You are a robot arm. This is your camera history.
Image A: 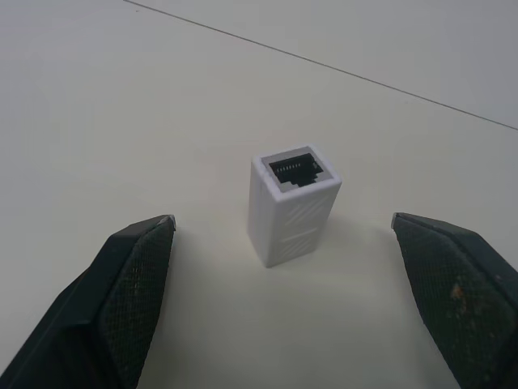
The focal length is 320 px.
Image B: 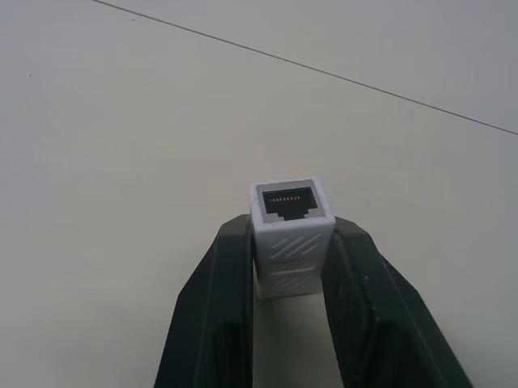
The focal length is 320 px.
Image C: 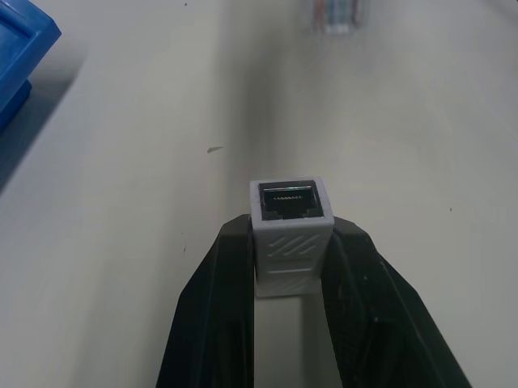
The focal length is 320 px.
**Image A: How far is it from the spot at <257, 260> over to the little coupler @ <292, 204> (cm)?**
3.3

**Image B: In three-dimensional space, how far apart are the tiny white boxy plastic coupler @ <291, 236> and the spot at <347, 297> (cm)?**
2.0

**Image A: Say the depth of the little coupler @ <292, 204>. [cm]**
8.5

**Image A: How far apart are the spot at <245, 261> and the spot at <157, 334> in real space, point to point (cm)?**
3.5

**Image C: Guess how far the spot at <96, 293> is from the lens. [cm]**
10.8

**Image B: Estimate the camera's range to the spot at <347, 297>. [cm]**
6.8

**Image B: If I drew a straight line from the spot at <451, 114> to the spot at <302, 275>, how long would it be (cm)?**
12.7

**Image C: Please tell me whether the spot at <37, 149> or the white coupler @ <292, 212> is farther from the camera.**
spot at <37, 149>

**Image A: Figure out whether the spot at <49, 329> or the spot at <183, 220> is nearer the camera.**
spot at <49, 329>

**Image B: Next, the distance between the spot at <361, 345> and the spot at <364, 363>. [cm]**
0.4

